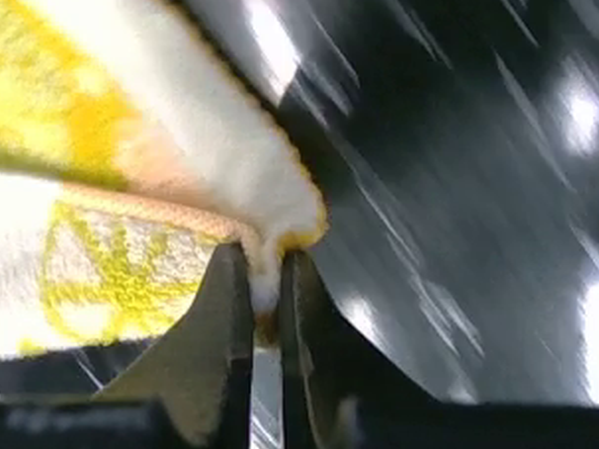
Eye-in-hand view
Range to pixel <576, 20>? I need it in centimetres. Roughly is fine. 12 cm
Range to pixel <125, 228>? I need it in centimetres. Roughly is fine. 16 cm
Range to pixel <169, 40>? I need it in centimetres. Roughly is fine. 14 cm
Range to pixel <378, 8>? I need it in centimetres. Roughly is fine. 13 cm
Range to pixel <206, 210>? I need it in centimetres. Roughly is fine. 16 cm
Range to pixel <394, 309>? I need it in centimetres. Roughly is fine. 17 cm
